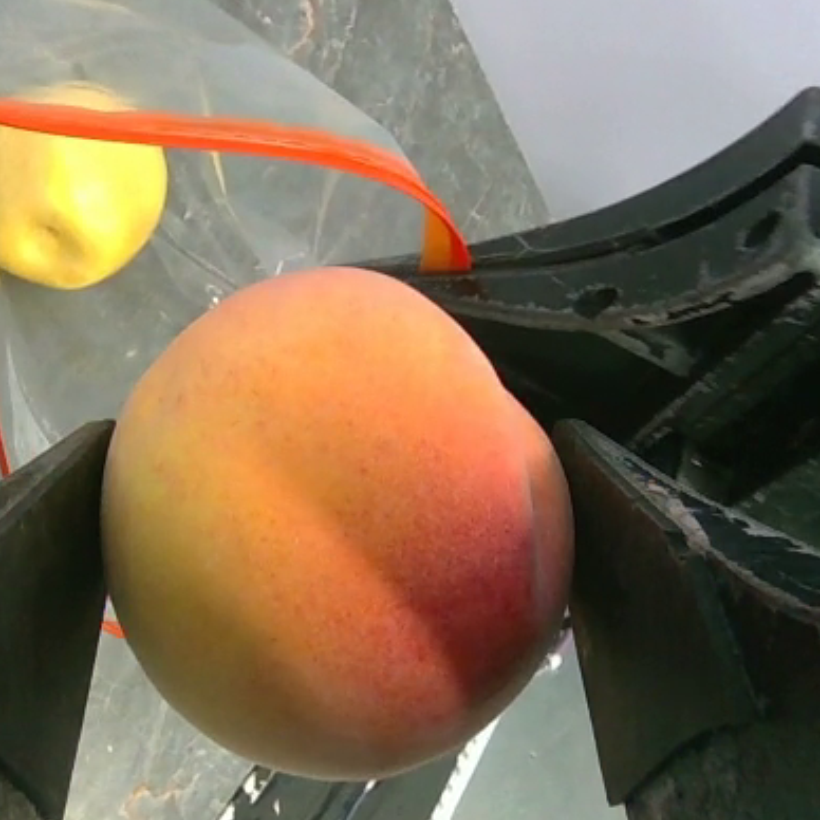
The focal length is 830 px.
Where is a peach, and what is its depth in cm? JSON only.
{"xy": [339, 508], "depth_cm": 9.9}
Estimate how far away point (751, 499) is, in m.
0.14
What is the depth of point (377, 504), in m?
0.10
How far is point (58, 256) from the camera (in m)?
0.30
